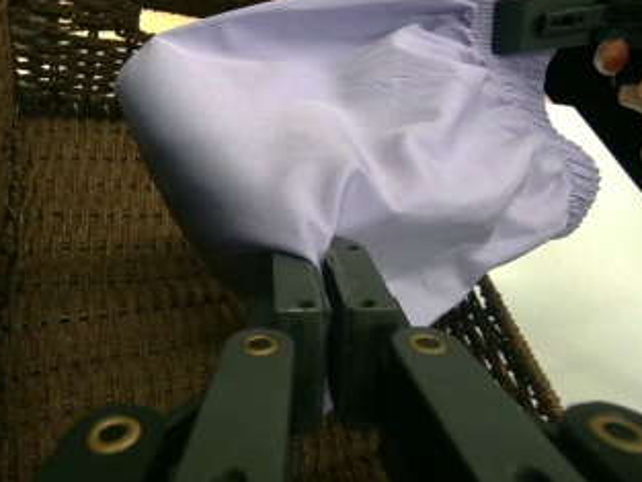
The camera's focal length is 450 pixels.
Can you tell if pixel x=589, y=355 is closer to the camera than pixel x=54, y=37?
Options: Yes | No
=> No
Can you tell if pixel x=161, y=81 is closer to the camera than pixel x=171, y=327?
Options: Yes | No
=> Yes
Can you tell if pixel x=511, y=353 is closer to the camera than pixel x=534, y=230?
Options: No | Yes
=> No
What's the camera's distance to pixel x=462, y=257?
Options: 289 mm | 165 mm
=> 165 mm
